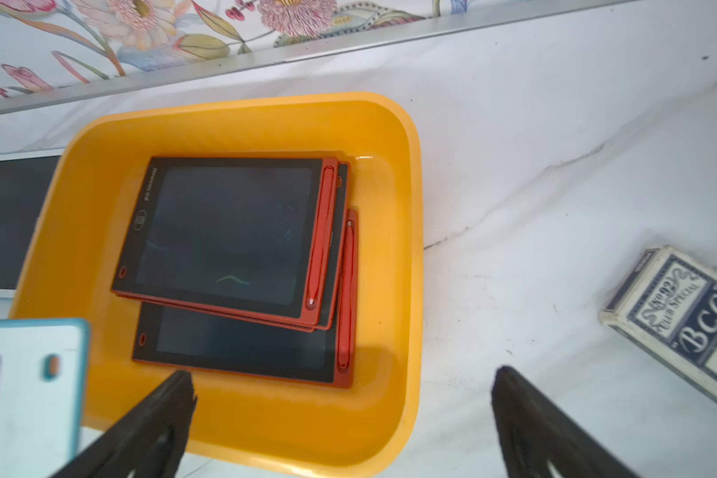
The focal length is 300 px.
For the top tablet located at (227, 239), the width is 144 mm.
